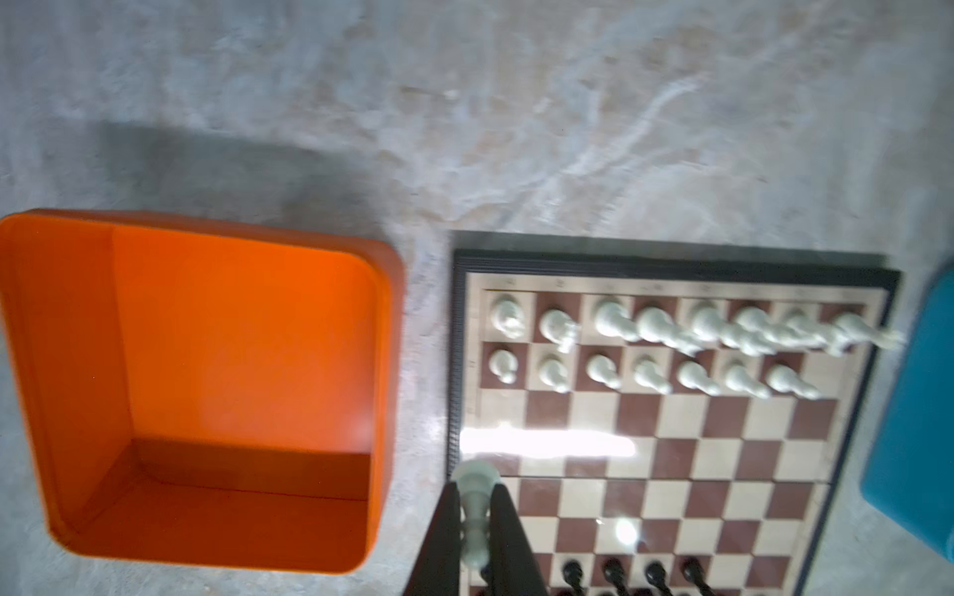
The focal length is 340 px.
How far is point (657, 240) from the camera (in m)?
0.219
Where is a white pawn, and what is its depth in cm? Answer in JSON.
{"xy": [601, 367], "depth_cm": 21.4}
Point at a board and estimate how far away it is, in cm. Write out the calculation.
Pixel: (720, 493)
Edges: (449, 419), (850, 436)
Size in pixels = √((850 - 449)² + (436 - 419)²) = 401 px
Physical size ≈ 28.4 cm
Depth = focal length · physical size / size in pixels = 340 · 28.4 / 401 = 24.1 cm
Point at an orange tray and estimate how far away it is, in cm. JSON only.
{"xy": [203, 342], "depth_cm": 22.4}
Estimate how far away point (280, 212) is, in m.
0.210
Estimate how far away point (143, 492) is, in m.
0.235
